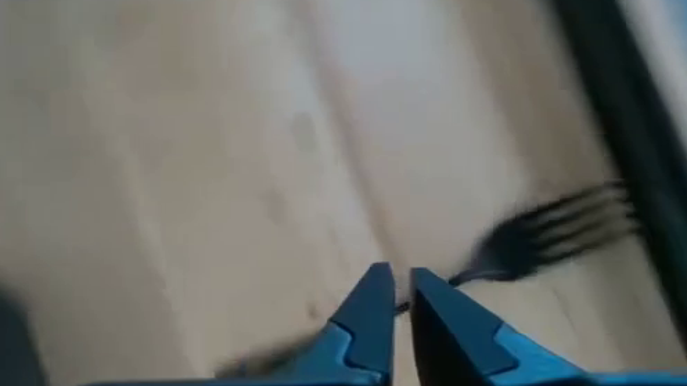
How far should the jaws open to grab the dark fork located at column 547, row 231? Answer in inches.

0.9 in

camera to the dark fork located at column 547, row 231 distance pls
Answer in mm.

173 mm

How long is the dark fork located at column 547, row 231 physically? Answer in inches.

2.7 in

